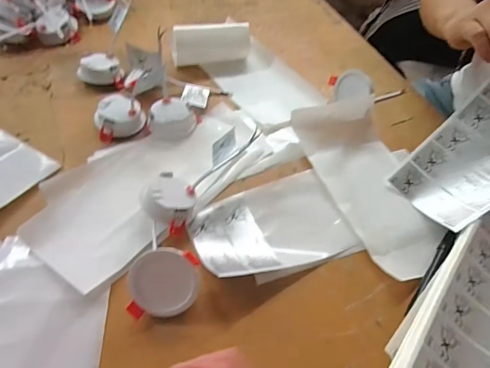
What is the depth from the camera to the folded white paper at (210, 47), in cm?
66.8
